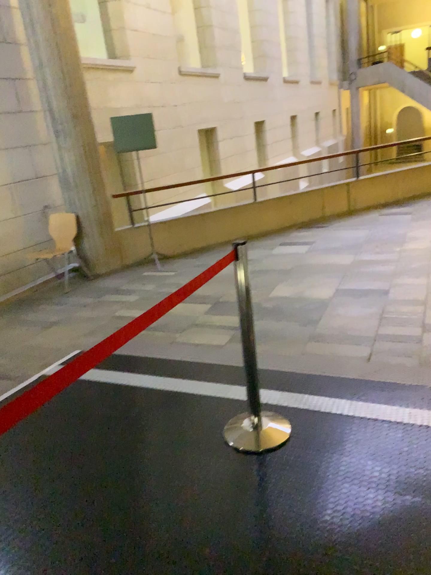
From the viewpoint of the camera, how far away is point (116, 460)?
2354 mm

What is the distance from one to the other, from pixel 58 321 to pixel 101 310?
0.41 metres

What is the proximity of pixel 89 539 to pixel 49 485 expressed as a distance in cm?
45

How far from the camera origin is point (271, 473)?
2.15 m

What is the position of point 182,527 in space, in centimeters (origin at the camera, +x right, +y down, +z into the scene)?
(-13, 97, 188)

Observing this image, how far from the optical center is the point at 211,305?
4.50 metres

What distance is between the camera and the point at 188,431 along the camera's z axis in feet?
8.36

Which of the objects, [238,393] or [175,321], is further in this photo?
[175,321]

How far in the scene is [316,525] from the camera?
1824 millimetres

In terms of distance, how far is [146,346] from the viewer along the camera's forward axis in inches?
144

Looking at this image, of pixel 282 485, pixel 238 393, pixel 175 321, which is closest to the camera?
pixel 282 485

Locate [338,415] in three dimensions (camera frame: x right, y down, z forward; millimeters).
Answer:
(664, 716, 2547)

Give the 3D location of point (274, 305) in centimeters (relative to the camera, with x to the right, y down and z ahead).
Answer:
(53, 22, 425)

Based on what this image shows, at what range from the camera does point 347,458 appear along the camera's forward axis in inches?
86.4

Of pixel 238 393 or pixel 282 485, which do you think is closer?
pixel 282 485

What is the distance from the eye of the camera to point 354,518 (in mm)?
1836

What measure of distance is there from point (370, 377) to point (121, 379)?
5.30 feet

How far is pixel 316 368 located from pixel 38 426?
174 centimetres

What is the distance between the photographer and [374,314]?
3.82m

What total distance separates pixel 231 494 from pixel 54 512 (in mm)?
762

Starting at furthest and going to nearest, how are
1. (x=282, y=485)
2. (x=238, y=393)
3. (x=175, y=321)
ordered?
(x=175, y=321) > (x=238, y=393) > (x=282, y=485)

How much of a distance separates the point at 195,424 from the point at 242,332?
0.67 metres
